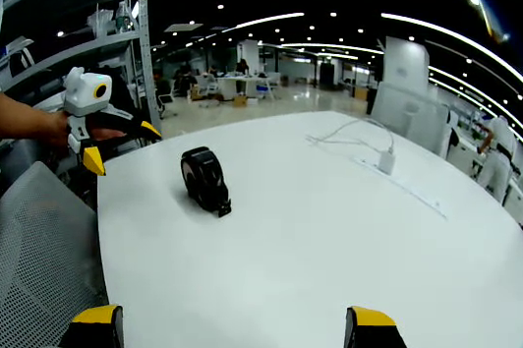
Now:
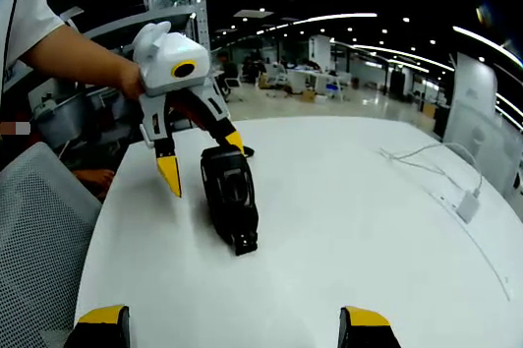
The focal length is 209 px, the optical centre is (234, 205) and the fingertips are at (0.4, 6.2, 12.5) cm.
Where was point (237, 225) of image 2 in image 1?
[215, 197]
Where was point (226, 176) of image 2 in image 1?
[205, 164]
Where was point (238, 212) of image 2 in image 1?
[213, 190]
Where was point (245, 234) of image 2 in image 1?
[221, 203]
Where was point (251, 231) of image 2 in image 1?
[225, 200]
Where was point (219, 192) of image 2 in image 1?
[202, 176]
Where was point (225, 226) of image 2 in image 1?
[207, 199]
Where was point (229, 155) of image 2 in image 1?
[204, 152]
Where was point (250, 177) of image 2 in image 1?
[218, 165]
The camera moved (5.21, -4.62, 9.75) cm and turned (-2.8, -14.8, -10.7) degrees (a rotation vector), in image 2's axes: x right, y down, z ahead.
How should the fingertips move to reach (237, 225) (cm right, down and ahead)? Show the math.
Match in image 1: (215, 197)
Lens distortion: small
With the camera's turn undone = (215, 197) rotated by (2.8, 14.8, 10.7) degrees = (272, 188)
Shift in y = 188 - 225 = -37 px
Pixels from centre = 188 - 205 = -17 px
Depth = (focal length * move down - pixels from centre * move ahead) / shift = (209 * (-4.62) - (-17) * 9.75) / (-37) = (-965.58 - (-165.75)) / (-37) = -799.83 / (-37) = 21.6 cm
Right of the camera = (x - centre x) * depth / focal length = (237 - 234) * 21.6 / 209 = 0.3 cm
Down from the camera = (y - centre y) * depth / focal length = (225 - 205) * 21.6 / 209 = 2.1 cm
From the fingertips = (right, down, depth) - fingertips = (0.3, 2.1, 21.6) - (0.4, 6.2, 12.5) = (-0.1, -4.1, 9.1) cm
If I closed now, would that point be between the fingertips? no
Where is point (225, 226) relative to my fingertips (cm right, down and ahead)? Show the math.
Match in image 1: (207, 199)
Lens distortion: small
With the camera's turn undone = (207, 199) rotated by (2.8, 14.8, 10.7) degrees = (264, 189)
Shift in x = 264 - 225 = 39 px
Pixels from centre = 264 - 234 = 30 px
Depth = (focal length * move right - pixels from centre * move ahead) / shift = (209 * 5.21 - 30 * 9.75) / 39 = (1088.89 - 292.5) / 39 = 796.39 / 39 = 20.4 cm
Right of the camera = (x - centre x) * depth / focal length = (225 - 234) * 20.4 / 209 = -0.9 cm
Down from the camera = (y - centre y) * depth / focal length = (226 - 205) * 20.4 / 209 = 2.0 cm
From the fingertips = (right, down, depth) - fingertips = (-0.9, 2.0, 20.4) - (0.4, 6.2, 12.5) = (-1.3, -4.2, 7.9) cm
If I closed now, would that point be between the fingertips? no
